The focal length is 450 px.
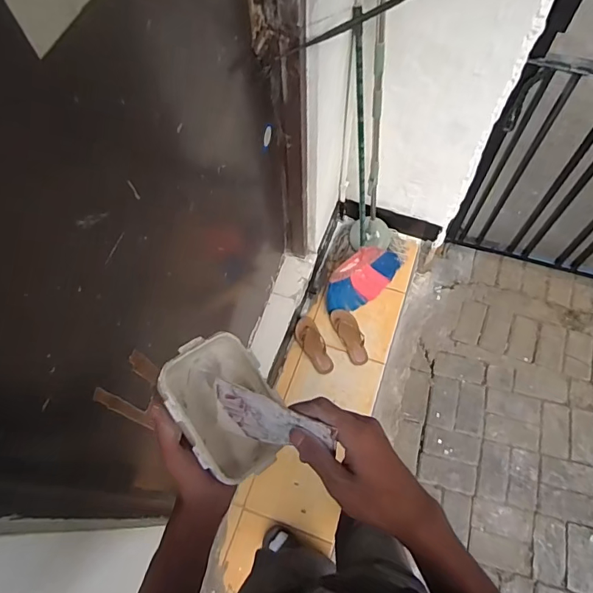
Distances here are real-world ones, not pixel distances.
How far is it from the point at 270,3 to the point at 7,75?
62.7 cm

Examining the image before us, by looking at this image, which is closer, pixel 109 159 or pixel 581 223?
pixel 109 159

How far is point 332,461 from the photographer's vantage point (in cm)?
38.3

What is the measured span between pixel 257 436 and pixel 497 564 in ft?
5.121

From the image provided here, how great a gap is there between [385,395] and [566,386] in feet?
2.412

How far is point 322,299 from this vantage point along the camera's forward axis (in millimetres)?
1758

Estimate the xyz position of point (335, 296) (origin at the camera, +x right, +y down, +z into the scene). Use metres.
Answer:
(0.146, 0.001, 1.720)

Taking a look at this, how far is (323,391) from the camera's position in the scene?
158.8cm

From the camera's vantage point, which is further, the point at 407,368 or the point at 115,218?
the point at 407,368

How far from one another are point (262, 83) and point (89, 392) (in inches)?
27.03

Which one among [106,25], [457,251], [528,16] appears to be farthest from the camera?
[457,251]

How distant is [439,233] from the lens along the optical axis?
5.849 feet

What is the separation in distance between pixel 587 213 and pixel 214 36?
160.4 centimetres

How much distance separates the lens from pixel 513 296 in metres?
2.023

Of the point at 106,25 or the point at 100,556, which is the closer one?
the point at 106,25

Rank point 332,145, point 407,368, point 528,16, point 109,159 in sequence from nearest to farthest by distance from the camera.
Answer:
point 109,159 < point 528,16 < point 332,145 < point 407,368

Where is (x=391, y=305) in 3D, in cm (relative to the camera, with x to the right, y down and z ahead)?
(36.4, 3.6, 174.3)

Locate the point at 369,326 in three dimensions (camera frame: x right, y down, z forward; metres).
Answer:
(0.275, 0.113, 1.699)

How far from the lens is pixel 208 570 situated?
1331 millimetres

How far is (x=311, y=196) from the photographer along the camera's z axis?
139.2cm

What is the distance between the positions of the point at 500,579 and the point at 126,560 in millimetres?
1462

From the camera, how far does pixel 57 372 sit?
573mm

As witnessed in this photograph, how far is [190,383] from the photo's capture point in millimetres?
503
